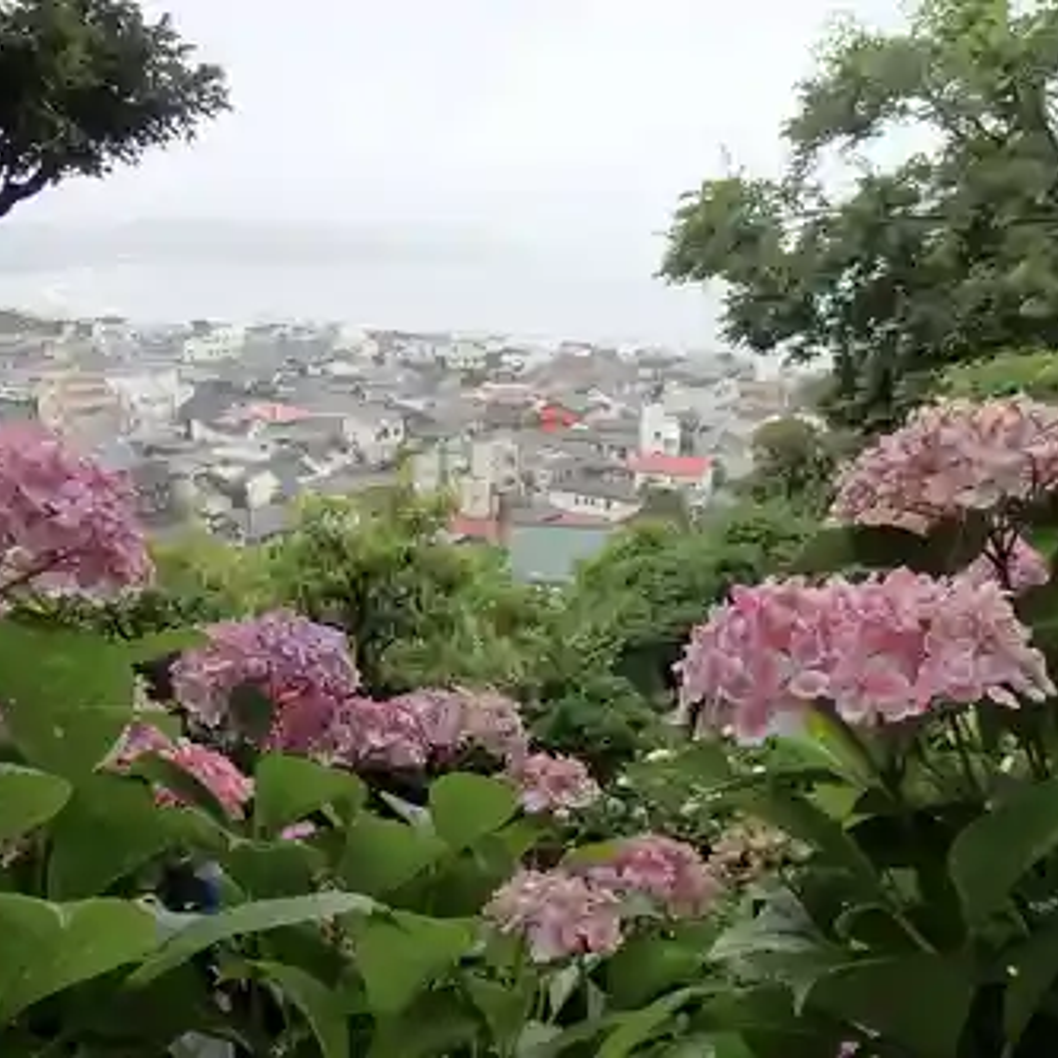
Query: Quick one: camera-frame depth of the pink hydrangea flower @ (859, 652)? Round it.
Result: Close to 1.2 m.
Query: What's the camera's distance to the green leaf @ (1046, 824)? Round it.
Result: Somewhere near 1.2 m.
